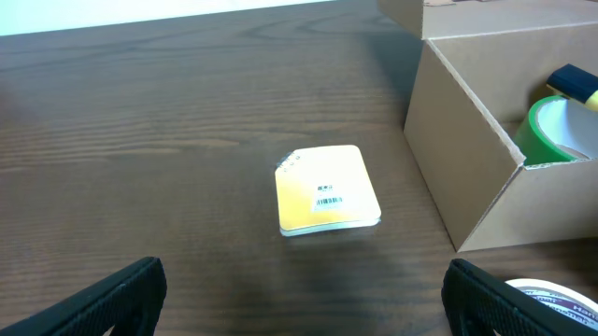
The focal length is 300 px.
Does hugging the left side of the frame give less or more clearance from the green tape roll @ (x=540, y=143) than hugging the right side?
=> More.
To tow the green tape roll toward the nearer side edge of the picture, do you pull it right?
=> Yes.
